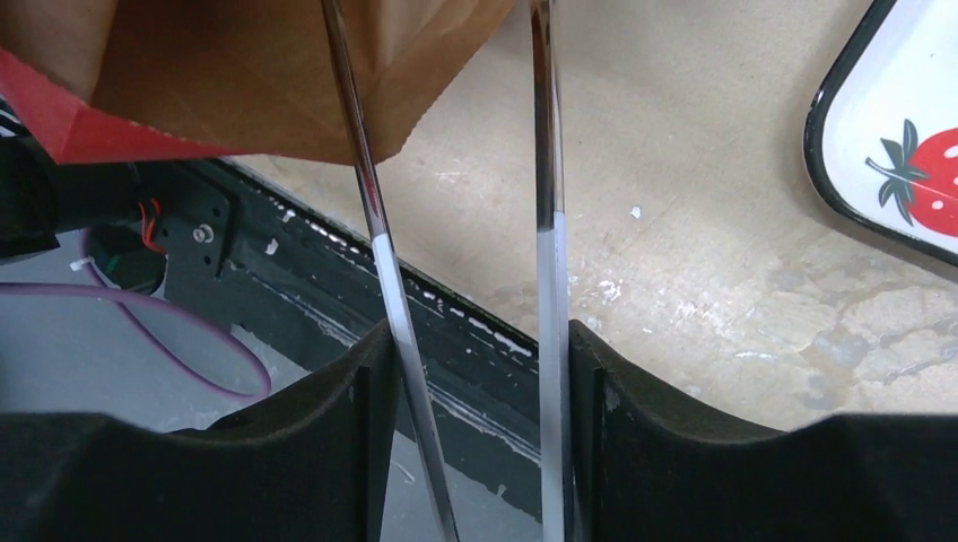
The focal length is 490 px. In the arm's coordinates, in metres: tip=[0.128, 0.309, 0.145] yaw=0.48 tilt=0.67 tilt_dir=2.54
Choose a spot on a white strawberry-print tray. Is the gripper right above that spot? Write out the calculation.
White strawberry-print tray: pixel (882, 119)
Going straight down, the gripper lands at: (570, 236)
Offset right in the picture: about 0.131 m
Offset up in the picture: about 0.063 m
Picture right, in the arm's axes = (cos(yaw), sin(yaw)) = (cos(0.48), sin(0.48)) = (0.887, 0.462)
Picture up, in the arm's axes = (-sin(yaw), cos(yaw)) = (-0.462, 0.887)
Move = offset right * picture right + offset up * picture up = 0.131 * (0.887, 0.462) + 0.063 * (-0.462, 0.887) = (0.087, 0.116) m
Goal = tip + move = (0.128, 0.309) + (0.087, 0.116) = (0.215, 0.425) m
Length of the move = sqrt(0.087^2 + 0.116^2) = 0.145 m
Lined up (within 0.02 m)? 0.145 >= 0.02, so no
